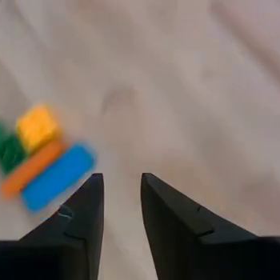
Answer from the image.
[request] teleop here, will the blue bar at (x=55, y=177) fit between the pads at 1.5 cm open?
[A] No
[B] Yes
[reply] A
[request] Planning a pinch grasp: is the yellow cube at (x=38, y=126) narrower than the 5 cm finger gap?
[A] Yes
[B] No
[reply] A
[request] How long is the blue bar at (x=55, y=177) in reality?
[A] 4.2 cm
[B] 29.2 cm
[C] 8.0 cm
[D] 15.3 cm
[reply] C
